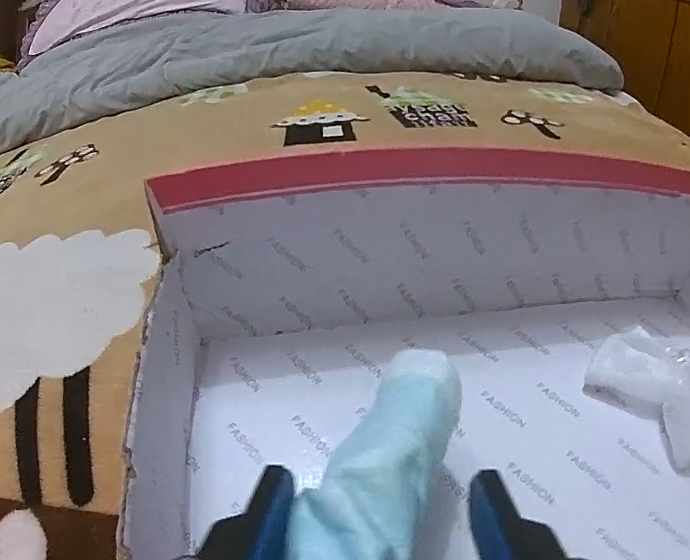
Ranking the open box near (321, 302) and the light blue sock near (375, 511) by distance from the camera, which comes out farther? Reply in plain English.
As for the open box near (321, 302) and the light blue sock near (375, 511), the farther away is the open box.
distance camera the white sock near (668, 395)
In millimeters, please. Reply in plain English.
From where the picture was taken, the white sock near (668, 395) is about 166 millimeters away.
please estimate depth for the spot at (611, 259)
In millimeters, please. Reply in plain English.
The depth of the spot at (611, 259) is 214 millimeters.
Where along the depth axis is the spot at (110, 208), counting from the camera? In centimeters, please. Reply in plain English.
From the viewpoint of this photo, the spot at (110, 208) is 37.6 centimeters away.
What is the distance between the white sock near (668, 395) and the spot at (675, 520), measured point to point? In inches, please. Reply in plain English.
The distance of the white sock near (668, 395) from the spot at (675, 520) is about 2.2 inches.
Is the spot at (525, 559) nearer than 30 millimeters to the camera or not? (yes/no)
no
